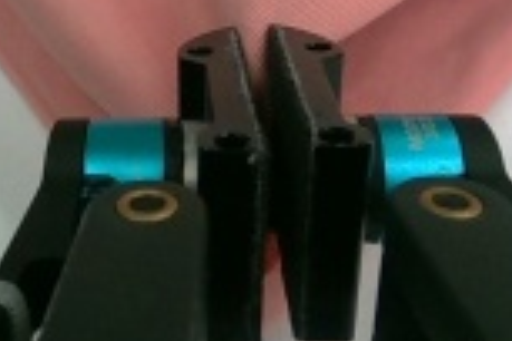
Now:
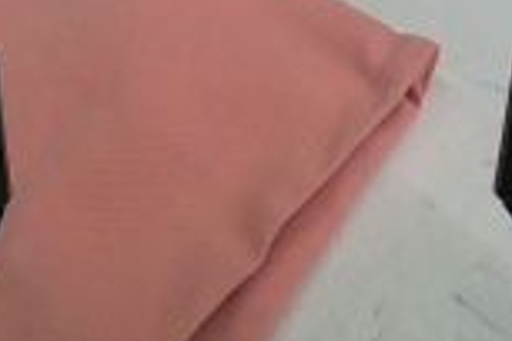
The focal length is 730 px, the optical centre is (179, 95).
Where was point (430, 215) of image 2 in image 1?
out of view
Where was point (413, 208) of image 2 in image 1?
out of view
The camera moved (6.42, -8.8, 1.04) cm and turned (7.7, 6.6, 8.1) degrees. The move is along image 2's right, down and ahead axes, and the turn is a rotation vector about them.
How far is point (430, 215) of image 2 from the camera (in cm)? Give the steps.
Same point in image 1: out of view, so can't triangulate
Estimated depth ~ 19.2 cm
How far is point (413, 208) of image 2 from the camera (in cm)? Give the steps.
Same point in image 1: out of view, so can't triangulate
Estimated depth ~ 19.4 cm
